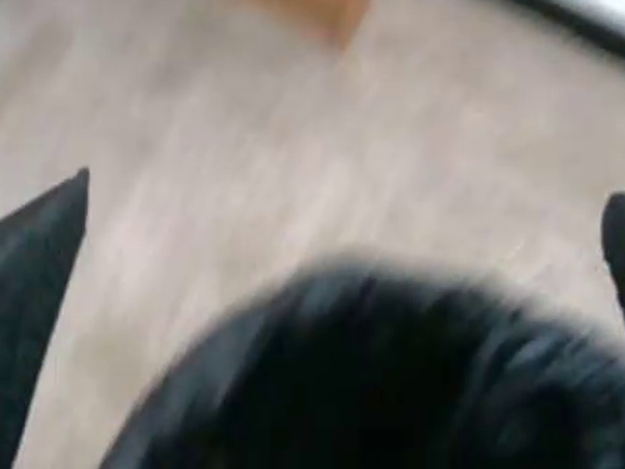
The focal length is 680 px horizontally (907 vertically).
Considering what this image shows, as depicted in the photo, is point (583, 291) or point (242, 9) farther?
point (242, 9)

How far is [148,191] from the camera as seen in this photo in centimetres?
63.3

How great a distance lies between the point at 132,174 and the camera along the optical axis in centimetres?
63.9

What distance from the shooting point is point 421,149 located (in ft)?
2.636

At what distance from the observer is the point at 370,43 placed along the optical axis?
90.5cm

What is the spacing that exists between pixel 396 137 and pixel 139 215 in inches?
12.91

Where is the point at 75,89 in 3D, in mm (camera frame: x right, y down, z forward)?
(-244, -112, 684)

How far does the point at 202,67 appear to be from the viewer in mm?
765

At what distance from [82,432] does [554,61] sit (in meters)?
0.819

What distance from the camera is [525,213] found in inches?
31.18

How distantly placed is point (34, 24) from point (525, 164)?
0.592 metres

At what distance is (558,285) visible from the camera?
2.410ft

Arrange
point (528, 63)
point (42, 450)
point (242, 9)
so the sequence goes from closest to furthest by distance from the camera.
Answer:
point (42, 450) → point (242, 9) → point (528, 63)

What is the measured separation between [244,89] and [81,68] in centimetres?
17.8

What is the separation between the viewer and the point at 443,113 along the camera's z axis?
860 millimetres

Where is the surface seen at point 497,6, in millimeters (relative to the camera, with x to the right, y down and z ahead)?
(295, -275, 1085)

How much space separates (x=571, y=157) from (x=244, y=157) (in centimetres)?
44.7

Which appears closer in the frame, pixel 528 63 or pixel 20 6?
pixel 20 6

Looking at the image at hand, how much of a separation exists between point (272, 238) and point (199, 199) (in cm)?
7.5

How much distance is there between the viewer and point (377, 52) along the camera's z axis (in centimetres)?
89.7

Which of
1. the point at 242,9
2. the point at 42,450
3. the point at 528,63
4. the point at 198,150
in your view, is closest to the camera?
the point at 42,450

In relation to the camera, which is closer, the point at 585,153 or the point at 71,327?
the point at 71,327

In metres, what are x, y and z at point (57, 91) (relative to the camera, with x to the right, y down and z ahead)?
(-0.259, -0.110, 0.674)
